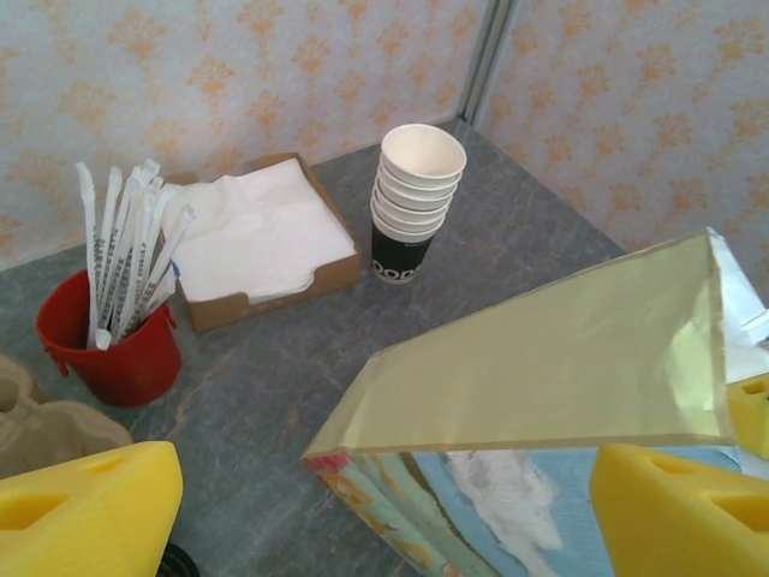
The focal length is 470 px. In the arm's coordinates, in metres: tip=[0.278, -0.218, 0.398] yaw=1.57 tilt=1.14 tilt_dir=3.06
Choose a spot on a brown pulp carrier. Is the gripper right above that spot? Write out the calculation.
Brown pulp carrier: at (42, 421)
Spot straight below the gripper: below the picture
Gap right in the picture ≈ -0.221 m
Gap up in the picture ≈ 0.117 m
Picture right, in the arm's axes = (cos(yaw), sin(yaw)) = (cos(1.57), sin(1.57)) = (0.001, 1.000)
Picture up, in the arm's axes = (-sin(yaw), cos(yaw)) = (-1.000, 0.001)
Move = gap right × picture right + gap up × picture up = -0.221 × (0.001, 1.000) + 0.117 × (-1.000, 0.001) = (-0.117, -0.221) m
New position = tip + move = (0.278, -0.218) + (-0.117, -0.221) = (0.161, -0.439) m
Distance to move = √((-0.117)² + (-0.221)²) = 0.250 m
Lined up (within 0.02 m)? 0.250 ≥ 0.02, so no
